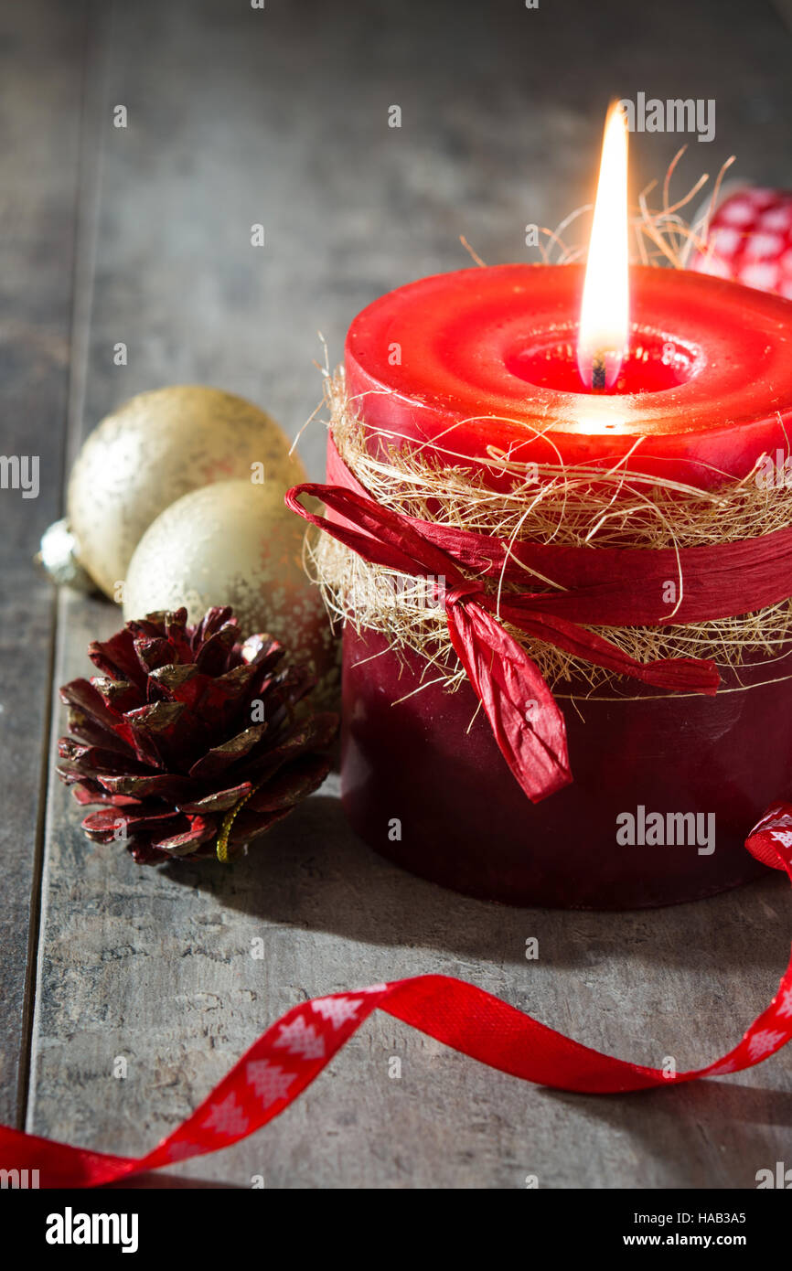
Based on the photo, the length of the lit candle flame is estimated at five centimetres.
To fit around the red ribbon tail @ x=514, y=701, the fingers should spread one centimetre.
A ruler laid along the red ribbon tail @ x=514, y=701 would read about three centimetres.
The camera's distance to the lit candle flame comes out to thirty-four centimetres.
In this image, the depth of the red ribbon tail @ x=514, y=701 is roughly thirty-two centimetres.
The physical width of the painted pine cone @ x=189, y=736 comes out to five centimetres.
